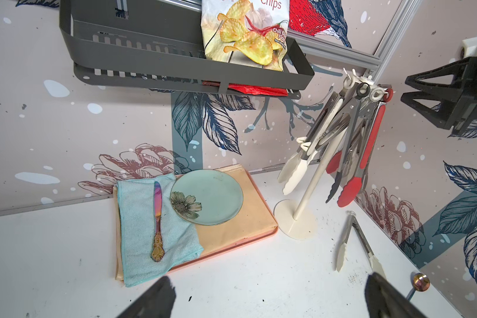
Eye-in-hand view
The peach tray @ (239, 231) right of the gripper?
no
Please estimate how far the peach tray lies ahead of the gripper tips along its pointing axis. Roughly is fine.
34 centimetres more.
